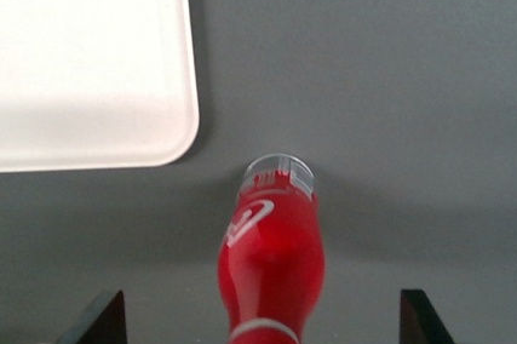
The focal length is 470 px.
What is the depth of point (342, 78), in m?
0.306
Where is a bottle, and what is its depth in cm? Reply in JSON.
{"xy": [271, 256], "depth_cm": 19.6}
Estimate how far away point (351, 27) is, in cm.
29.8
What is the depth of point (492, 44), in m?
0.302
